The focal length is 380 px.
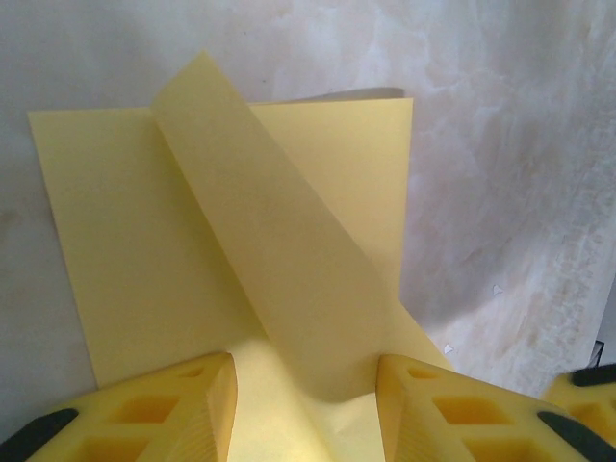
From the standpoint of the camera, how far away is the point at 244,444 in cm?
10.3

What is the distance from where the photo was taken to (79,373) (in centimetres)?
7.0

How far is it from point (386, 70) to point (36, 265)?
0.317ft

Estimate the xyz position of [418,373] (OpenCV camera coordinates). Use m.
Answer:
(0.025, 0.030, 0.081)

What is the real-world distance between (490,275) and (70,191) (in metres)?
0.20

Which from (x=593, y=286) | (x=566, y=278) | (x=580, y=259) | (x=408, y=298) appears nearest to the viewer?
(x=408, y=298)

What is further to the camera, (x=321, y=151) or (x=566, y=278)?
(x=566, y=278)

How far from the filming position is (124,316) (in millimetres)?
73

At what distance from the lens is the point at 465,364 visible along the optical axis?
205 millimetres

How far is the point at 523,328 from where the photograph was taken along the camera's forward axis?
0.878ft

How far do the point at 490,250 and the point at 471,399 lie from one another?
138 millimetres

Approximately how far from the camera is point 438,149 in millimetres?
135

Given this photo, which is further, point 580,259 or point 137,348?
point 580,259

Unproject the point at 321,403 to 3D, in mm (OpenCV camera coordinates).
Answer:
(5, 42, 94)

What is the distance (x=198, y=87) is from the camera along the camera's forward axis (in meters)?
0.07

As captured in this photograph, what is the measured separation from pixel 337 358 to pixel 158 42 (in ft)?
0.25

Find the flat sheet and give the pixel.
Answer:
(125, 250)

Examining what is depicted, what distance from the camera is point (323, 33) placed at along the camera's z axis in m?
0.09
